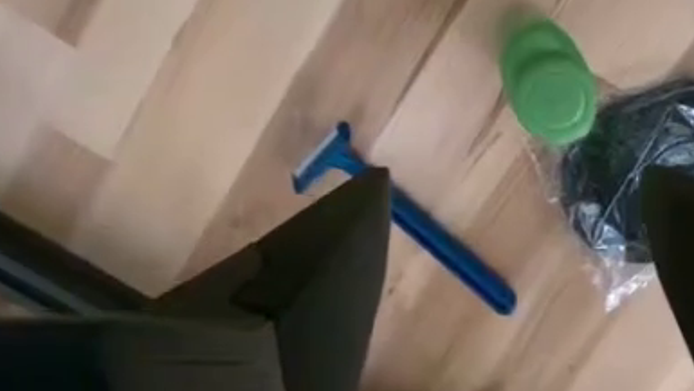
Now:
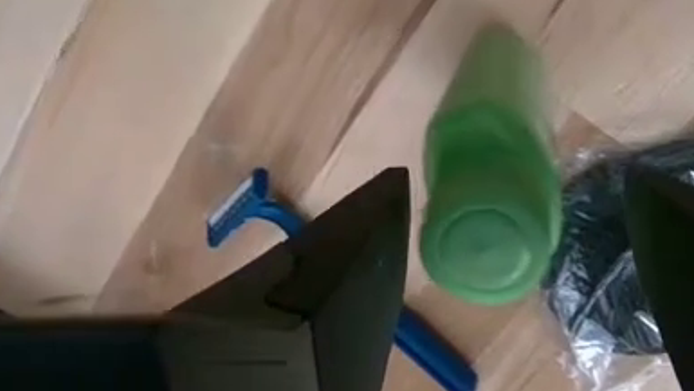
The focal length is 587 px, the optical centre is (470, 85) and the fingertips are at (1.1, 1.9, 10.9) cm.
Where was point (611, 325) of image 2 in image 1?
[624, 230]
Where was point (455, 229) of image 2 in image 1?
[537, 87]
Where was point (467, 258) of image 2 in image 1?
[547, 108]
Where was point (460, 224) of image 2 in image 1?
[540, 82]
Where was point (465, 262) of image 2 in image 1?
[546, 111]
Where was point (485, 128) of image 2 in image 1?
[544, 45]
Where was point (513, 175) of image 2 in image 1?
[574, 59]
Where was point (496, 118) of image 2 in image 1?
[553, 35]
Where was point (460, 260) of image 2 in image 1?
[543, 109]
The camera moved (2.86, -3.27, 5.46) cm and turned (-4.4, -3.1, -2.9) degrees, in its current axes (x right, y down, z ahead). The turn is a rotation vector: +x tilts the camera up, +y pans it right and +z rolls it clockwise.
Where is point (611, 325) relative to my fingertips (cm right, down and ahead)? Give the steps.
Match in image 1: (624, 230)
Lens distortion: small
Without the rotation = (624, 230) rotated by (4.4, 3.1, 2.9) degrees = (649, 193)
Disparity in y = 193 - 325 = -132 px
Pixels from centre = 193 - 85 = 108 px
Depth = (focal length * move down - pixels from centre * move ahead) / disparity = (587 * (-3.27) - 108 * 5.46) / (-132) = (-1919.49 - 589.68) / (-132) = -2509.17 / (-132) = 19.0 cm
Right of the camera = (x - centre x) * depth / focal length = (611 - 470) * 19.0 / 587 = 4.6 cm
Down from the camera = (y - centre y) * depth / focal length = (325 - 85) * 19.0 / 587 = 7.8 cm
Offset = (right, down, depth) - fingertips = (4.6, 7.8, 19.0) - (1.1, 1.9, 10.9) = (3.5, 5.9, 8.1) cm
Would closing now pinch that exact spot? no
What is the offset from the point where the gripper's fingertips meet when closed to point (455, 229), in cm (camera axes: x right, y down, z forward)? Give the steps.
Match in image 1: (537, 87)
Lens distortion: small
Without the rotation = (537, 87) rotated by (4.4, 3.1, 2.9) degrees = (571, 46)
Disparity in y = 46 - 229 = -183 px
Pixels from centre = 46 - 85 = -39 px
Depth = (focal length * move down - pixels from centre * move ahead) / disparity = (587 * (-3.27) - (-39) * 5.46) / (-183) = (-1919.49 - (-212.94)) / (-183) = -1706.55 / (-183) = 9.3 cm
Right of the camera = (x - centre x) * depth / focal length = (455 - 470) * 9.3 / 587 = -0.2 cm
Down from the camera = (y - centre y) * depth / focal length = (229 - 85) * 9.3 / 587 = 2.3 cm
Offset = (right, down, depth) - fingertips = (-0.2, 2.3, 9.3) - (1.1, 1.9, 10.9) = (-1.3, 0.4, -1.6) cm
Would closing now pinch that exact spot? yes
